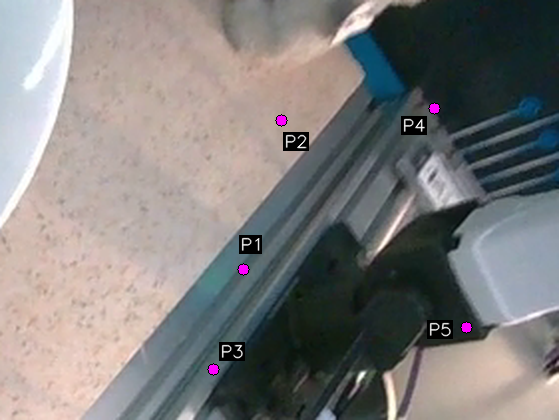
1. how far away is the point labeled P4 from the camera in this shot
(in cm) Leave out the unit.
78.1
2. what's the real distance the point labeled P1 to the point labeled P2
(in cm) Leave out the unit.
13.8
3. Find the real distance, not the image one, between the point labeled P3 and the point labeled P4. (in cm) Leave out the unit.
39.9
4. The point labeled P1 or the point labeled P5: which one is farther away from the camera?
point labeled P1
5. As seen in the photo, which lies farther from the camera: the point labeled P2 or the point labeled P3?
point labeled P2
